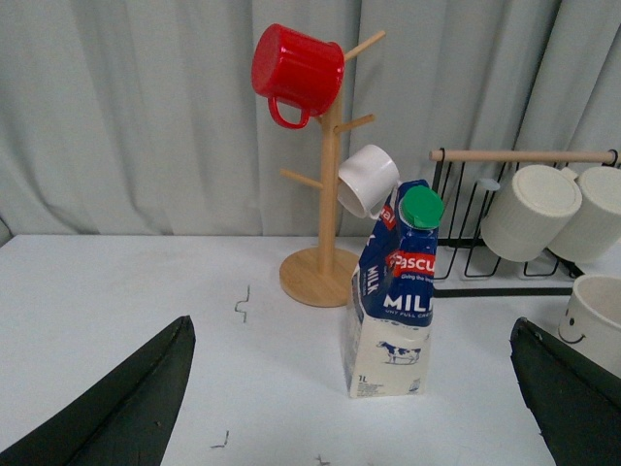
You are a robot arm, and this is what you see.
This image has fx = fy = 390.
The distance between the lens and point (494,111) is 19.9 inches.
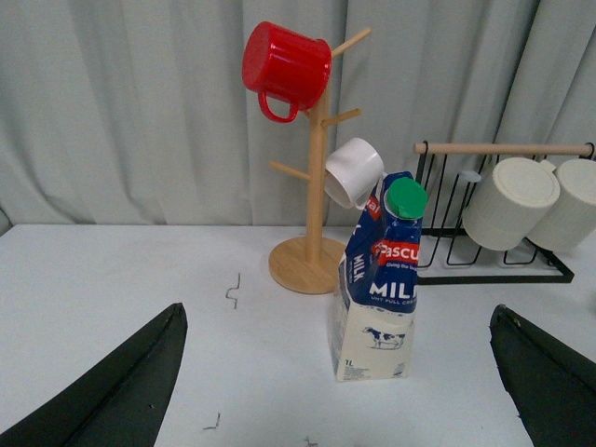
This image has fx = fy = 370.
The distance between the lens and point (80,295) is 19.0 inches.
